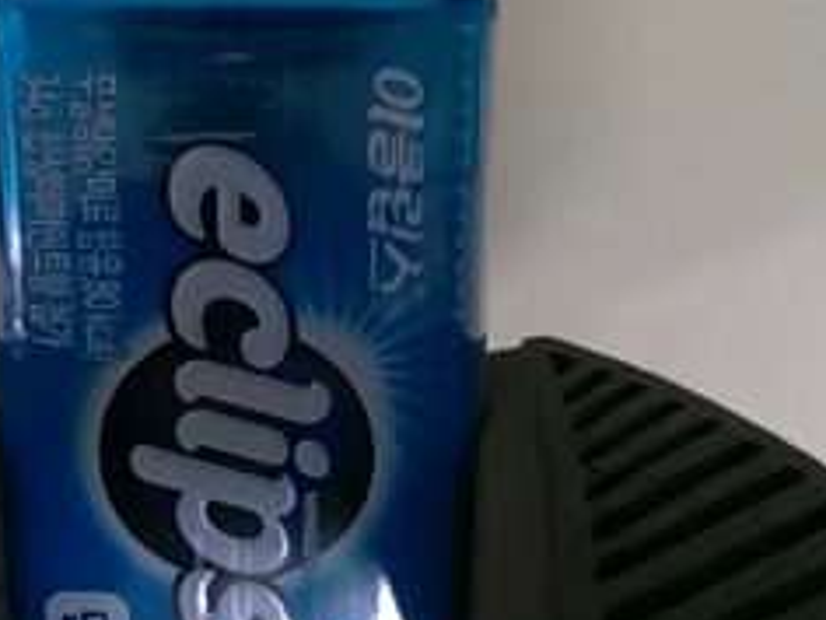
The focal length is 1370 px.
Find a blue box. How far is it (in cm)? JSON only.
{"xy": [236, 162], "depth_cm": 10.3}
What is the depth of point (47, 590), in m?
0.111
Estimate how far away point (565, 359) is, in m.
0.121
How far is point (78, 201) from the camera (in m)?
0.104
